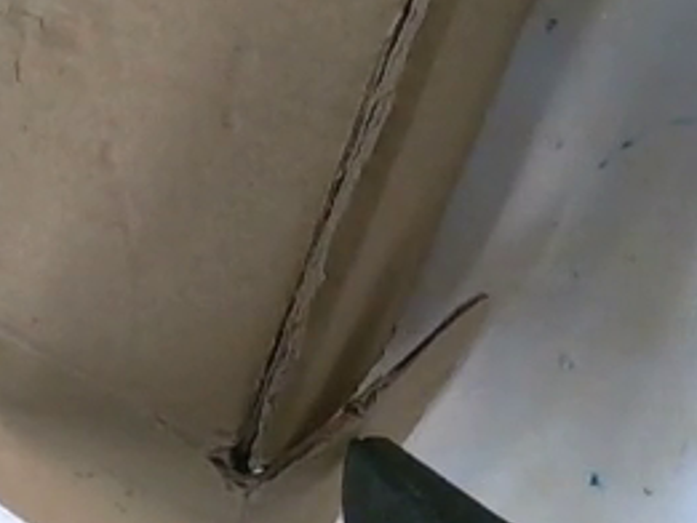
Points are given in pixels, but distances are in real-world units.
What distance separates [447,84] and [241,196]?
0.102 ft

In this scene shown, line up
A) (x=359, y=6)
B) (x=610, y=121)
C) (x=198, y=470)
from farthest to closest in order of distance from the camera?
(x=610, y=121) → (x=198, y=470) → (x=359, y=6)

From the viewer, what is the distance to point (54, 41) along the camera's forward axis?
0.123 m

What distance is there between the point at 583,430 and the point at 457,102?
6.6 cm

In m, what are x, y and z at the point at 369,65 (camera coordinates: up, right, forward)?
(0.021, 0.002, 0.116)

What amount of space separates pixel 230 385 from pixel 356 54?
44 mm

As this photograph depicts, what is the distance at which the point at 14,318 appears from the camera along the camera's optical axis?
0.138 meters

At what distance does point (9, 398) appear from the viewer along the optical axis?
5.80 inches

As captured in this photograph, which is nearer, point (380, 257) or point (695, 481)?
point (380, 257)

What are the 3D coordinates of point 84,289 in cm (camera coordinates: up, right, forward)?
(-0.4, -3.4, 13.3)

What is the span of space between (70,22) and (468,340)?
0.092 meters

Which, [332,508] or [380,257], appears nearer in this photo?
[380,257]

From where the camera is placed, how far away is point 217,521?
5.76 inches

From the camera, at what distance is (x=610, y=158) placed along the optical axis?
17.1 centimetres

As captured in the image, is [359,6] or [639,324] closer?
[359,6]

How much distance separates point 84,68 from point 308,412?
0.055 meters

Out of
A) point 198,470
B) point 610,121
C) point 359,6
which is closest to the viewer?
point 359,6

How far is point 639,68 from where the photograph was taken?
16.7 cm

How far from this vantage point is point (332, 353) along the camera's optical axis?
0.464 ft

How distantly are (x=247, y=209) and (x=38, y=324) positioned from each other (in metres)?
0.035

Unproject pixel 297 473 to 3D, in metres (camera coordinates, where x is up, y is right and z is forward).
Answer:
(-0.031, -0.007, 0.151)

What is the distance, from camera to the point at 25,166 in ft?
0.425

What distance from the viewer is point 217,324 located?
0.128 metres
